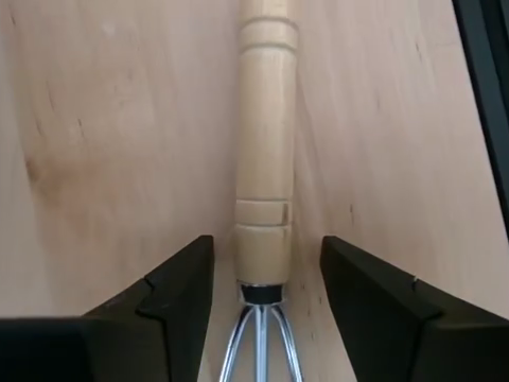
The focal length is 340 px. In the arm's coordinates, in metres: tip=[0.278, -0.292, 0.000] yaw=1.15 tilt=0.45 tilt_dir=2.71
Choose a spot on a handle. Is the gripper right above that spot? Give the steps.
Handle: at (268, 38)
Where the gripper would land: (271, 253)
Error right in the picture ≈ -0.001 m
Error up in the picture ≈ 0.065 m
Picture right, in the arm's axes = (cos(yaw), sin(yaw)) = (cos(1.15), sin(1.15)) = (0.408, 0.913)
Picture up, in the arm's axes = (-sin(yaw), cos(yaw)) = (-0.913, 0.408)
Move = error right × picture right + error up × picture up = -0.001 × (0.408, 0.913) + 0.065 × (-0.913, 0.408) = (-0.060, 0.026) m
Target = tip + move = (0.278, -0.292) + (-0.060, 0.026) = (0.218, -0.266) m
Distance to move = √((-0.060)² + 0.026²) = 0.065 m
Lined up (within 0.02 m)? 0.065 ≥ 0.02, so no
